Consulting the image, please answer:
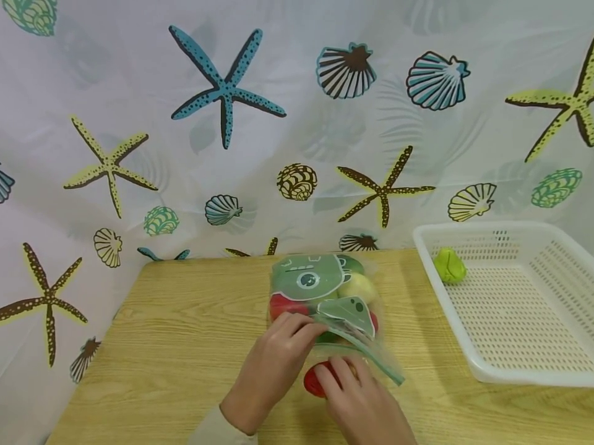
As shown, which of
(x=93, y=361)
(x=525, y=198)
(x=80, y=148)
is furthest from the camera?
(x=525, y=198)

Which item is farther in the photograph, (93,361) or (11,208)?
(93,361)

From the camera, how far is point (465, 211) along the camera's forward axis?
70.9 centimetres

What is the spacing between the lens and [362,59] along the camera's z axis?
0.478 meters

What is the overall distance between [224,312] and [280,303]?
14.5cm

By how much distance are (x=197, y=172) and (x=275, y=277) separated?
0.290 metres

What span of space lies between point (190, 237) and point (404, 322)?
0.509 meters

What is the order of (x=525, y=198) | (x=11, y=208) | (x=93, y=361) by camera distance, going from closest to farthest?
(x=11, y=208), (x=93, y=361), (x=525, y=198)

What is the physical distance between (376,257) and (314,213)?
196 millimetres

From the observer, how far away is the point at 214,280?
2.393ft

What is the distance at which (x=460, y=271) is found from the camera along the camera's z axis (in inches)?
25.49

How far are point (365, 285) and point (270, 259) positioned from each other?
0.832 ft

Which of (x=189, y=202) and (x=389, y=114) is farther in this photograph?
(x=189, y=202)

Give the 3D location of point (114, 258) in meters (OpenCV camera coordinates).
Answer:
(-0.416, 0.091, 0.667)

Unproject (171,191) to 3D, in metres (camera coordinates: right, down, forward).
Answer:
(-0.275, -0.074, 0.654)

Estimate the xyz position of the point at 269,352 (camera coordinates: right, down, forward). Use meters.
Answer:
(-0.033, 0.170, 0.367)

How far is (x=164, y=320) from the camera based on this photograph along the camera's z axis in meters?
0.635

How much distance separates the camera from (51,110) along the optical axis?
1.454ft

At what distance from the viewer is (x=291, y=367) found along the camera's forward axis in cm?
37.2

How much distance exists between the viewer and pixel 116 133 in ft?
1.802

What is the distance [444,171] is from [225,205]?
439 millimetres

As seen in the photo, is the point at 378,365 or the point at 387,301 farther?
the point at 387,301

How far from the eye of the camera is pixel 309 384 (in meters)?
0.415
